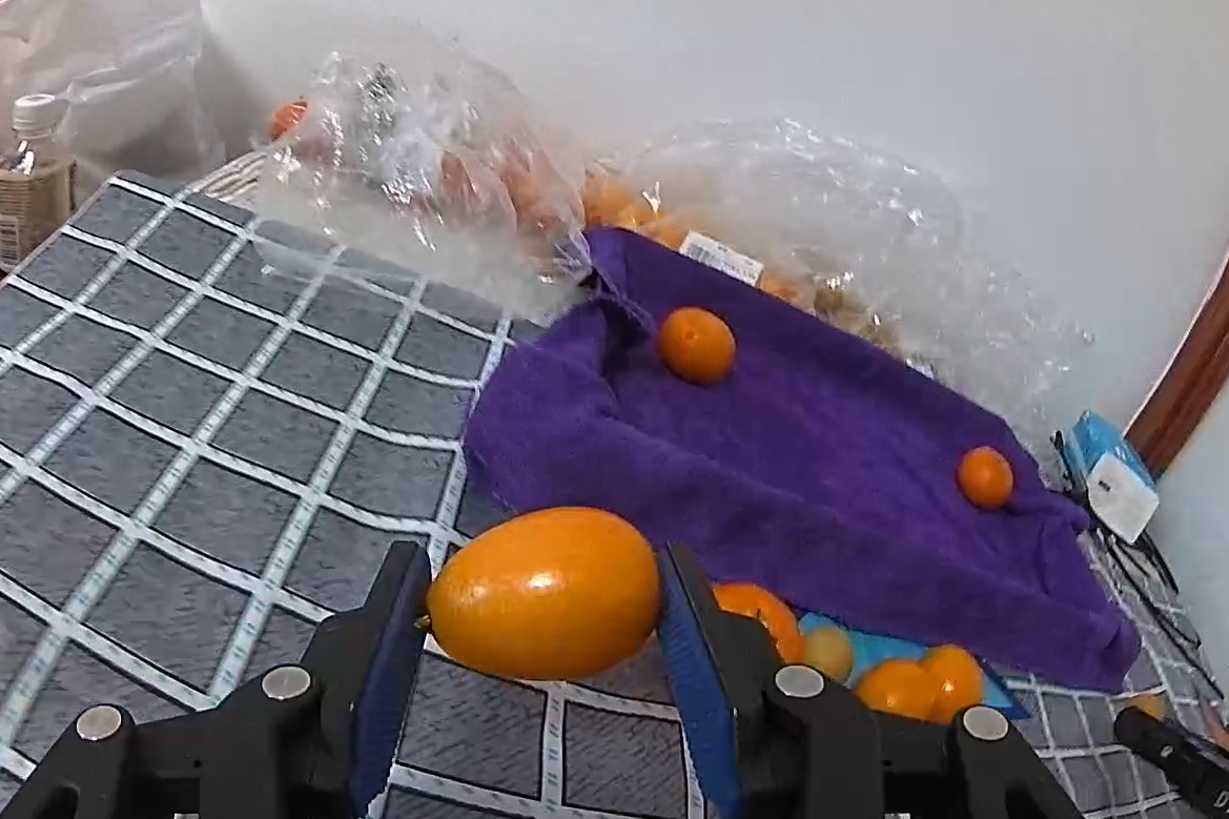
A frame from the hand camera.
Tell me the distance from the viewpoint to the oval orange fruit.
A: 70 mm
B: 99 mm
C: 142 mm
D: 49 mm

B

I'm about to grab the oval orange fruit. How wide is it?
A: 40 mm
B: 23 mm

A

